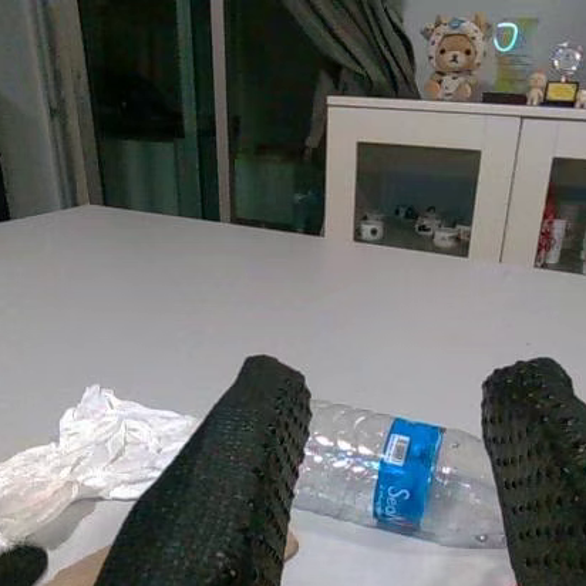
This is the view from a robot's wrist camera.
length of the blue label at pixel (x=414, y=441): 48 millimetres
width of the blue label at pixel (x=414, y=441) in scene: 24 millimetres
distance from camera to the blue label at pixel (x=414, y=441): 265 millimetres
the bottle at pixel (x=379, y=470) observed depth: 261 millimetres
